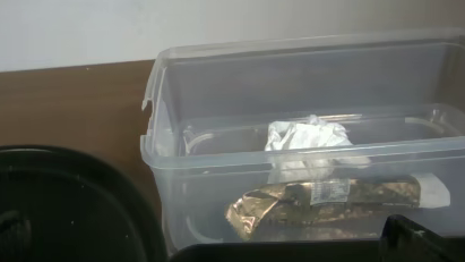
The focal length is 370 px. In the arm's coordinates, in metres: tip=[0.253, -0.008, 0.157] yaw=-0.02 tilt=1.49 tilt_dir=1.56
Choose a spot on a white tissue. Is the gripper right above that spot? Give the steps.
White tissue: pixel (317, 133)
Going straight down, the gripper lands: below the image
Gap right in the image ≈ 0.094 m
Gap up in the image ≈ 0.210 m
Image right, in the arm's axes = (cos(yaw), sin(yaw)) = (cos(-0.02), sin(-0.02)) = (1.000, -0.020)
Image up, in the arm's axes = (-sin(yaw), cos(yaw)) = (0.020, 1.000)
Move = gap right × image right + gap up × image up = 0.094 × (1.000, -0.020) + 0.210 × (0.020, 1.000) = (0.098, 0.208) m
New position = tip + move = (0.253, -0.008) + (0.098, 0.208) = (0.351, 0.200) m
Length of the move = √(0.098² + 0.208²) = 0.230 m
Lined up (within 0.02 m)? 0.230 ≥ 0.02, so no
